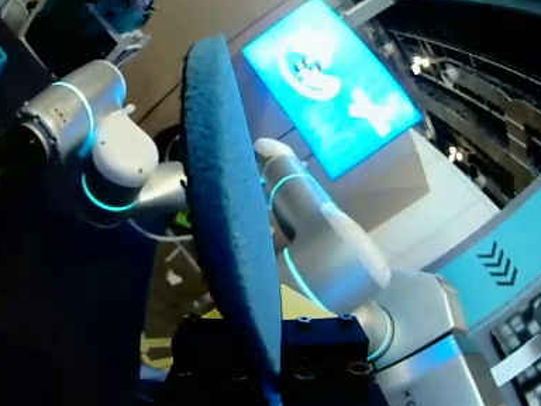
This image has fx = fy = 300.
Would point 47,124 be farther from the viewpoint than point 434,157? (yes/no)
No
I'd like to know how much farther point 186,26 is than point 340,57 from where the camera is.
Looks like 0.30 m.
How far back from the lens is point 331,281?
I'd estimate 0.32 m.
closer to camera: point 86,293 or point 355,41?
Closer: point 86,293
